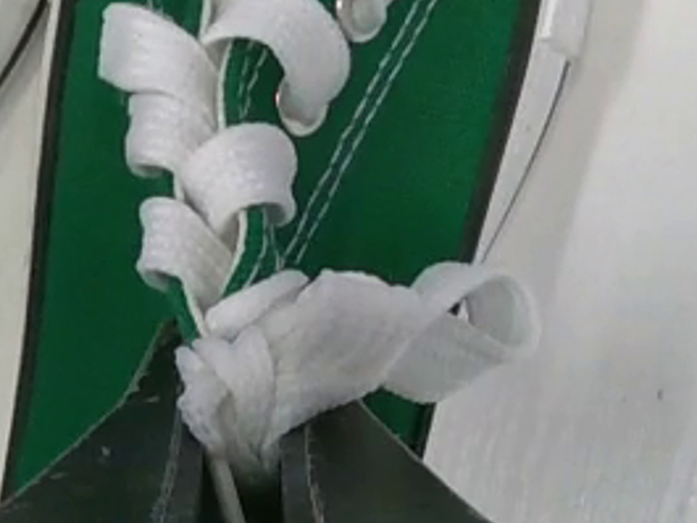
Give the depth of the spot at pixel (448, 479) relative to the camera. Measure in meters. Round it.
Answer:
0.18 meters, roughly.
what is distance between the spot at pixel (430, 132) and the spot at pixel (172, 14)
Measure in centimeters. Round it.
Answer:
That's roughly 4 centimeters.
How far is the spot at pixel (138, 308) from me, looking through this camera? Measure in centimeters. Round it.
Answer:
About 14 centimeters.
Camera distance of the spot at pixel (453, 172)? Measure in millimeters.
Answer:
About 144 millimeters.
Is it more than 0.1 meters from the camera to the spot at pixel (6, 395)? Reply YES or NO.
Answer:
YES
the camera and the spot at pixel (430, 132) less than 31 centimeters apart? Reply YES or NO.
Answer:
YES
